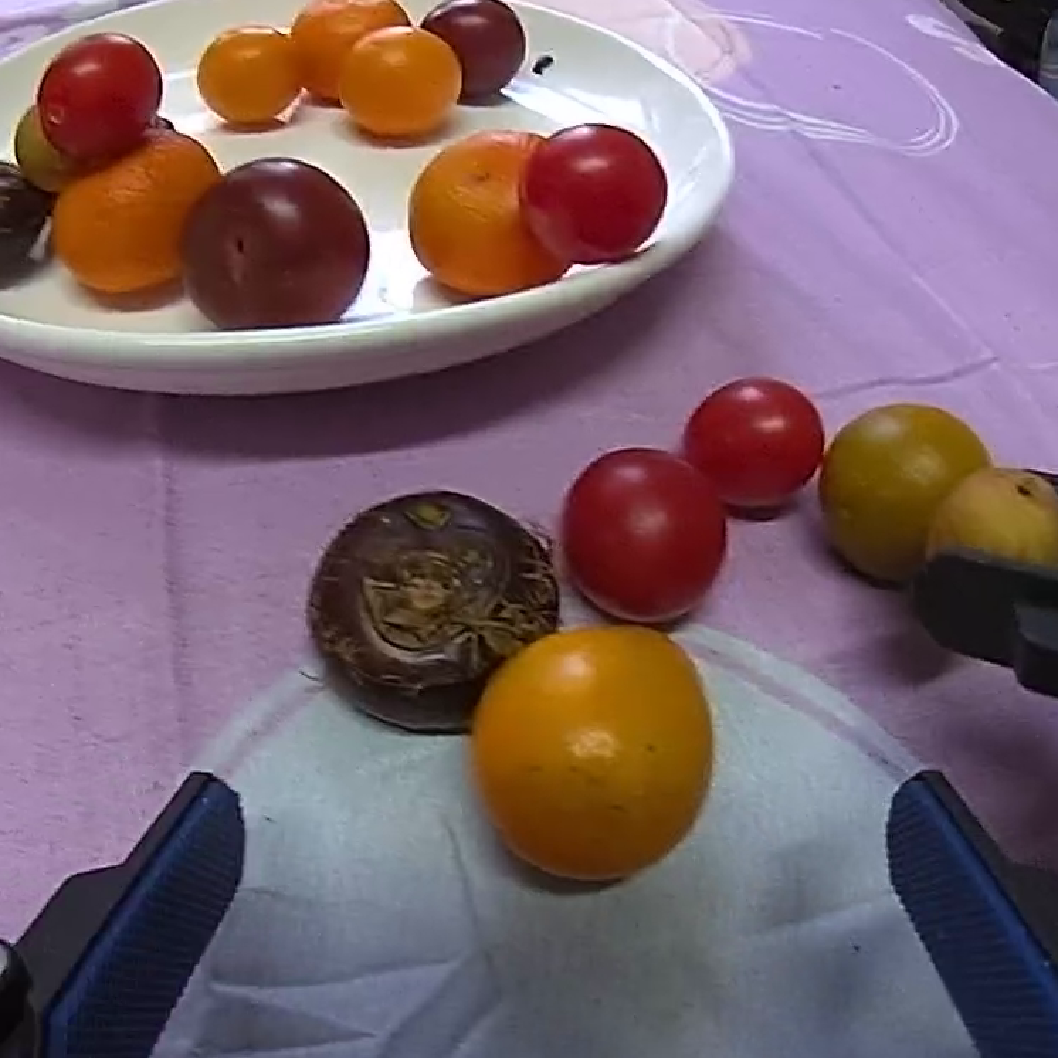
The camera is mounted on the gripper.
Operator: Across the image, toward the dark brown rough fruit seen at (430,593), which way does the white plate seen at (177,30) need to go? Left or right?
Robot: Right
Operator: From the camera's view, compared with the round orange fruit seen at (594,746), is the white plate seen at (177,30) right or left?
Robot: Left
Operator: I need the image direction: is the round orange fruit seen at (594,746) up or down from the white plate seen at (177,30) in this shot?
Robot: Down
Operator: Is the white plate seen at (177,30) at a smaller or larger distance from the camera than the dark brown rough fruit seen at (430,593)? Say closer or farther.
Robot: Farther
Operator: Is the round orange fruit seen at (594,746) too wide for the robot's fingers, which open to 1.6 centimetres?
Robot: Yes
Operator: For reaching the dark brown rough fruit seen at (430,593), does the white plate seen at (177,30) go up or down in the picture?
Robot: Down
